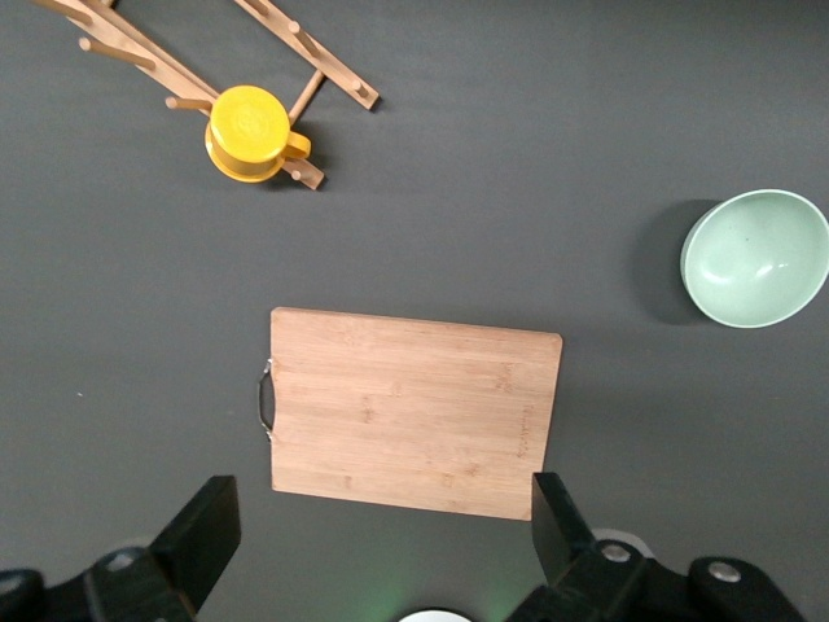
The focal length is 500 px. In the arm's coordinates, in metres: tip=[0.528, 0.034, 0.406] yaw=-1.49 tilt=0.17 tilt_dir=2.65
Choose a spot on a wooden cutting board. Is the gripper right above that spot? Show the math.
Wooden cutting board: at (409, 414)
Going straight down, the gripper lands at: (442, 288)
Offset right in the picture: about -0.039 m
Offset up in the picture: about -0.149 m
Picture right, in the arm's axes = (cos(yaw), sin(yaw)) = (cos(-1.49), sin(-1.49)) = (0.081, -0.997)
Picture up, in the arm's axes = (-sin(yaw), cos(yaw)) = (0.997, 0.081)
Move = offset right * picture right + offset up * picture up = -0.039 * (0.081, -0.997) + (-0.149) * (0.997, 0.081) = (-0.152, 0.027) m
New position = tip + move = (0.528, 0.034) + (-0.152, 0.027) = (0.376, 0.061) m
Length of the move = sqrt((-0.152)^2 + 0.027^2) = 0.154 m
Lined up (within 0.02 m)? 0.154 >= 0.02, so no
